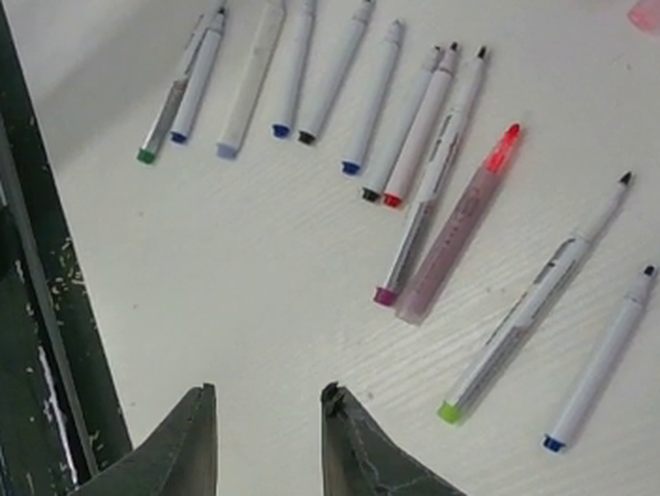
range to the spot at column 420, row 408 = 34.7 centimeters.
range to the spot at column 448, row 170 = 36.6 centimeters.
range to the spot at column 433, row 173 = 36.2 centimeters.
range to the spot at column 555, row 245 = 33.7 centimeters.
